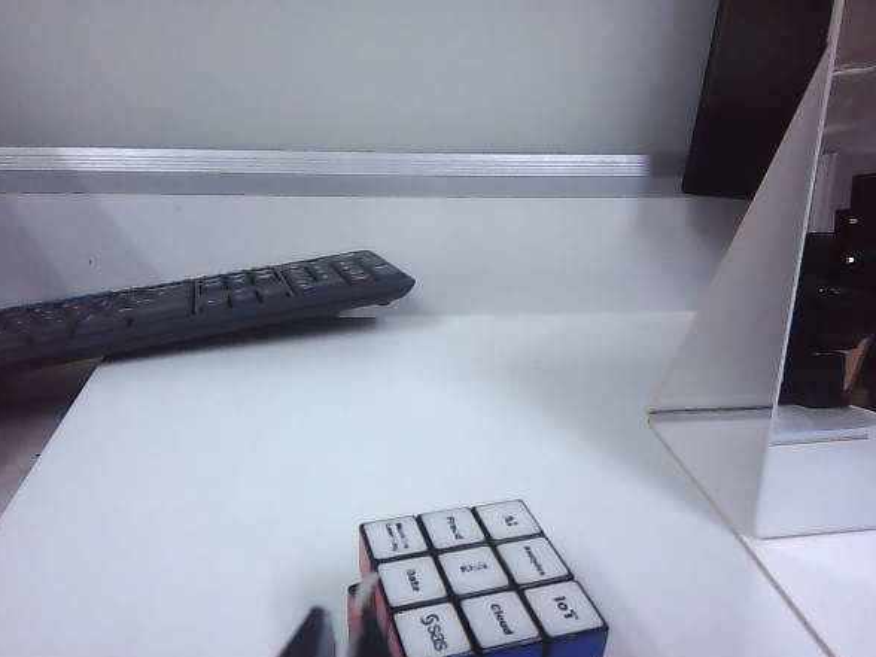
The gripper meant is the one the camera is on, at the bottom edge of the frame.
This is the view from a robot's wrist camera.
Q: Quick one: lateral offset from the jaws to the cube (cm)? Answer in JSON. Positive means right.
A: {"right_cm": 2.8}
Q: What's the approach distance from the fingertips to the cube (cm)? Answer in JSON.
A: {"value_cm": 6.5}
